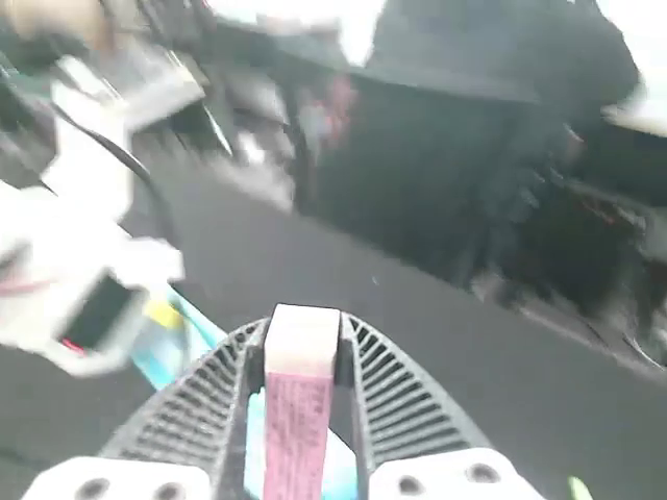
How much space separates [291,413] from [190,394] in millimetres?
41

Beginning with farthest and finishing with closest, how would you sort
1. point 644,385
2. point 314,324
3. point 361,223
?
1. point 361,223
2. point 644,385
3. point 314,324

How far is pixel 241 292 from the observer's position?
1.688 feet

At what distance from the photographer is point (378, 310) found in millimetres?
506

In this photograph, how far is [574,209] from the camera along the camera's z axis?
4.133 ft

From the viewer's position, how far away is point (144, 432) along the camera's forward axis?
0.275 feet

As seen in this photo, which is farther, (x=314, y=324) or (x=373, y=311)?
(x=373, y=311)

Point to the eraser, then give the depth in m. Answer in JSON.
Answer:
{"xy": [299, 397], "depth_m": 0.125}

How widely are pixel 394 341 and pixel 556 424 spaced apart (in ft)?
0.510

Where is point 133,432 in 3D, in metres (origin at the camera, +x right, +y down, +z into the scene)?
(-0.034, 0.033, 0.084)

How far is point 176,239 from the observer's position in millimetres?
585

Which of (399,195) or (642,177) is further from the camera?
(642,177)

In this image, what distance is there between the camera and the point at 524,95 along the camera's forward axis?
26.55 inches

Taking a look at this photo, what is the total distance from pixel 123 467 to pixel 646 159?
1.358 meters

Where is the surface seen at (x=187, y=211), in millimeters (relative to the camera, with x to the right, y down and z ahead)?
(-189, -44, 636)

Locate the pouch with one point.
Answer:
[182, 340]

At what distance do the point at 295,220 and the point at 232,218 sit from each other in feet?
0.274

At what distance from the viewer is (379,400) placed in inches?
3.83

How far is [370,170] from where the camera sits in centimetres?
82.3
